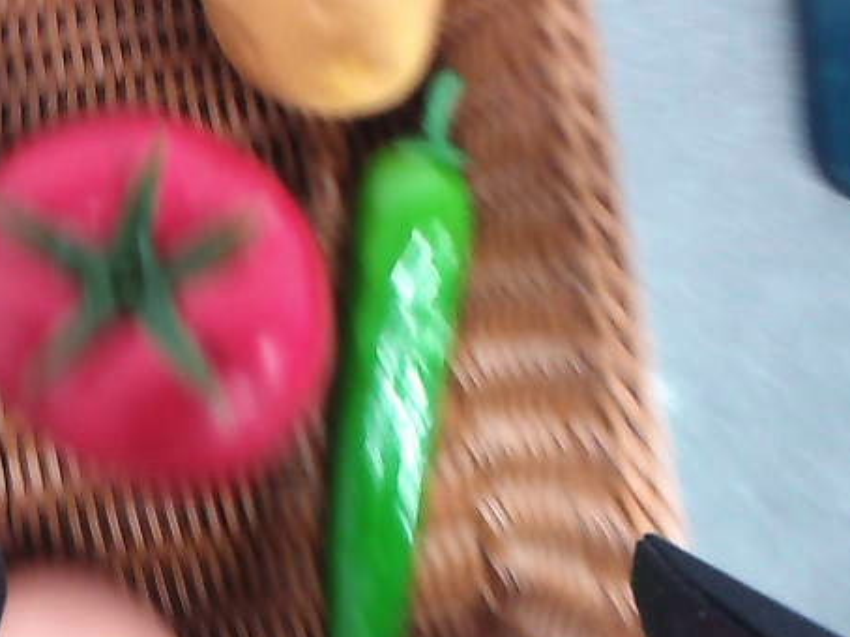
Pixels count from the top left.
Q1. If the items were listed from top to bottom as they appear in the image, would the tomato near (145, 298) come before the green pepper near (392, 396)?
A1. yes

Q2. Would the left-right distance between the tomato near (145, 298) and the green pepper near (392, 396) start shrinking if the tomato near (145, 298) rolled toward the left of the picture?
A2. no

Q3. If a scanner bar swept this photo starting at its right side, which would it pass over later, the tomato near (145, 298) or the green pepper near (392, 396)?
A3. the tomato

